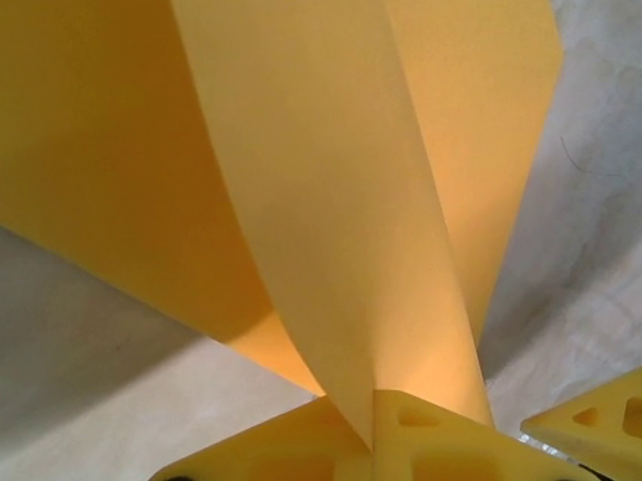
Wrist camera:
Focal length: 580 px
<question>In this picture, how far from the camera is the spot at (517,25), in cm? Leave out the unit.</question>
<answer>11.2</answer>
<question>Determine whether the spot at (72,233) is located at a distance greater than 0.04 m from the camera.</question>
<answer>Yes.</answer>
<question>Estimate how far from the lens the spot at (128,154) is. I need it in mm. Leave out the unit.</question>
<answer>72</answer>
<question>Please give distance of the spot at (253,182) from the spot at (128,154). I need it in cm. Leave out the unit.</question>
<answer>1.7</answer>
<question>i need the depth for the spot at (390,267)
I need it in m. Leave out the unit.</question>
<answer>0.087</answer>
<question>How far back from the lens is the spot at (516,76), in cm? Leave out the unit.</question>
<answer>12.1</answer>
